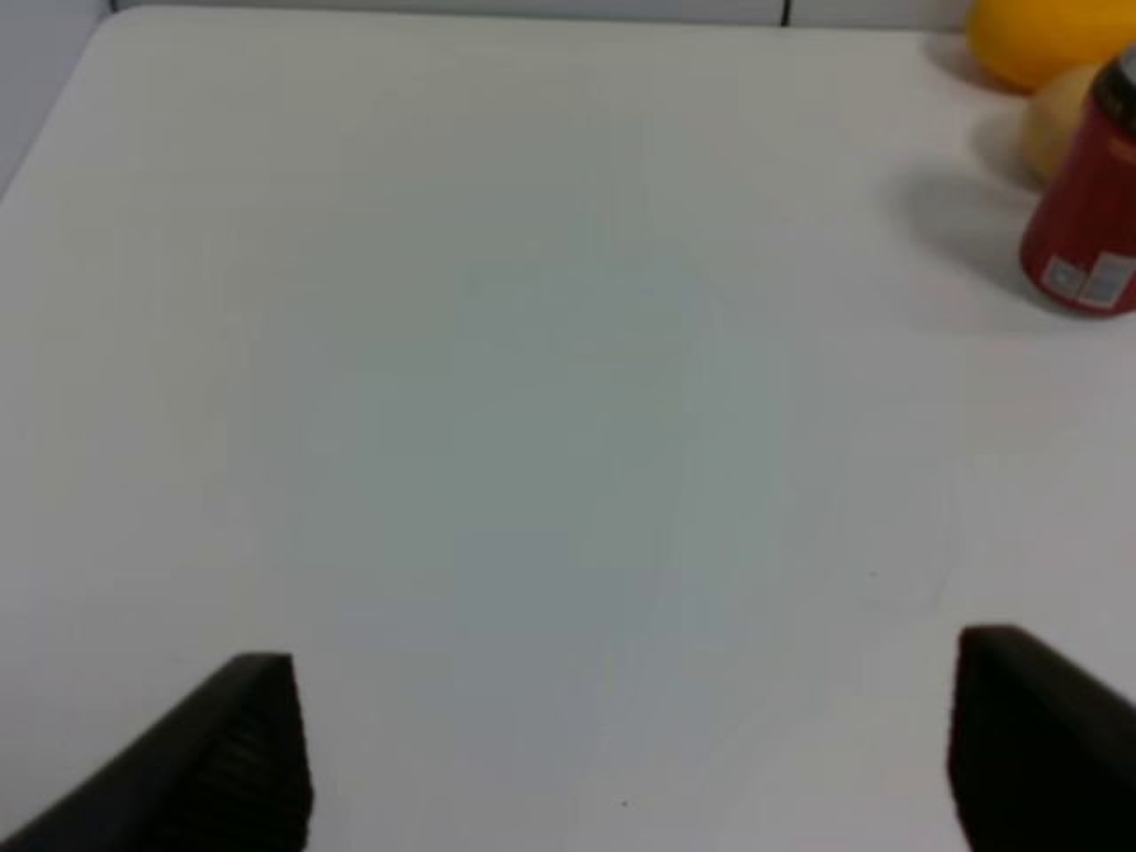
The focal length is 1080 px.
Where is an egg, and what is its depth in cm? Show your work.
Location: (1060, 118)
Edge pixels: (1032, 172), (1068, 70)
Size in the image = sqrt((1068 - 1032)**2 + (172 - 70)**2) = 108 px
Physical size ~ 5.4 cm
Distance = focal length * physical size / size in the image = 1080 * 5.4 / 108 = 54.0 cm
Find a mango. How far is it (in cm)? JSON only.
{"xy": [1049, 34], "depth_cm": 57.2}
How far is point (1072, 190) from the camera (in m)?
0.463
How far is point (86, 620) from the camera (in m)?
0.382
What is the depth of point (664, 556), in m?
0.403
